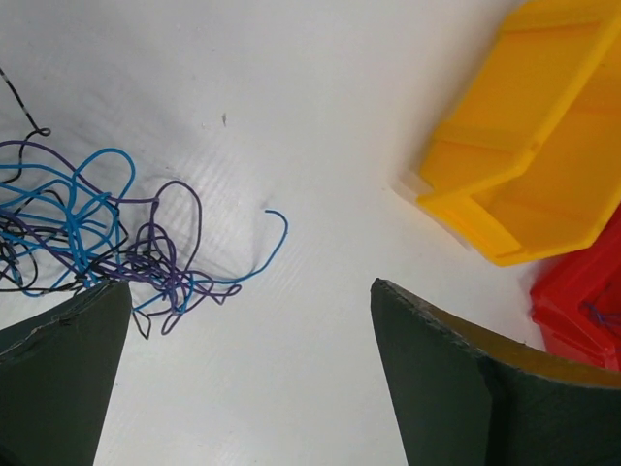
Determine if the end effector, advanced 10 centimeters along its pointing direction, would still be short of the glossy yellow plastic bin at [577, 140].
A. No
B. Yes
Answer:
B
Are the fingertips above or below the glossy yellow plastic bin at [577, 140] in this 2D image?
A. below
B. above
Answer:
A
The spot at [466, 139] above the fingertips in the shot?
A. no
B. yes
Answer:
B
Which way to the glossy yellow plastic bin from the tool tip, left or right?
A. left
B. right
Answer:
B
